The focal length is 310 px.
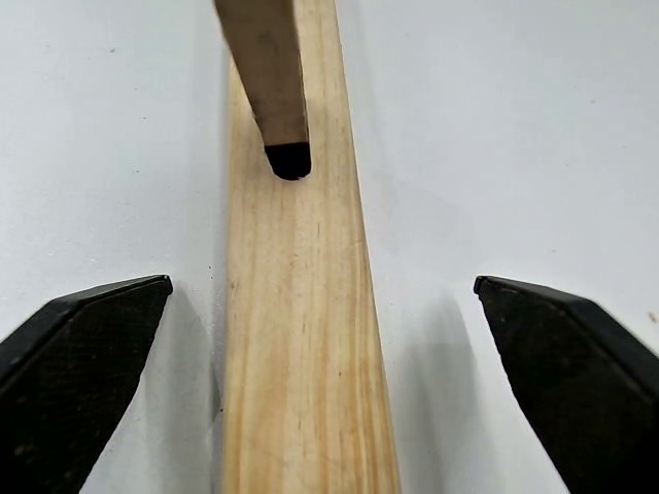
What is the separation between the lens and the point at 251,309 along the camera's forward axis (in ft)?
0.27

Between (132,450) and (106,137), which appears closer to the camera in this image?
(132,450)

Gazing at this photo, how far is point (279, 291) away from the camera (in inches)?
3.30

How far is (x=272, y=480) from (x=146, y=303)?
5.1cm

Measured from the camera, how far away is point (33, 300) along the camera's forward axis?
3.68 inches

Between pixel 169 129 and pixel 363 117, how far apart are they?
0.07 meters

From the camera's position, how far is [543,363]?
0.07 m

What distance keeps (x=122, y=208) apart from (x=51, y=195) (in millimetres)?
24

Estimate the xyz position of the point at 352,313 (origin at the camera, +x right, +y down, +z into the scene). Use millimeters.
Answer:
(7, 12, 83)

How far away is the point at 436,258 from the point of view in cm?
10.5

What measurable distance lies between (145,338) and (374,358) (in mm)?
61

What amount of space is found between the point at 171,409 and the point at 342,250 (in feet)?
0.21

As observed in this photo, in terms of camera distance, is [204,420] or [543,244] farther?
[543,244]

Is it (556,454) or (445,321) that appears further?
(445,321)

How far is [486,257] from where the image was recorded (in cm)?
10.8

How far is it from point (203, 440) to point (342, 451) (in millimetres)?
39

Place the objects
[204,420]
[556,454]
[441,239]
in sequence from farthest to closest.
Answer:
[441,239]
[204,420]
[556,454]

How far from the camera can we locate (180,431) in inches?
3.36

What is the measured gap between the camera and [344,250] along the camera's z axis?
0.09m

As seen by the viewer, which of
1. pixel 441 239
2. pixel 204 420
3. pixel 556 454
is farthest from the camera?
pixel 441 239

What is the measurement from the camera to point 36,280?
0.312 ft

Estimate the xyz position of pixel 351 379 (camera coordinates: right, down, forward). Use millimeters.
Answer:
(7, 28, 77)

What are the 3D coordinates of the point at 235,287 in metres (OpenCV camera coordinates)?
(-0.024, 0.005, 0.085)
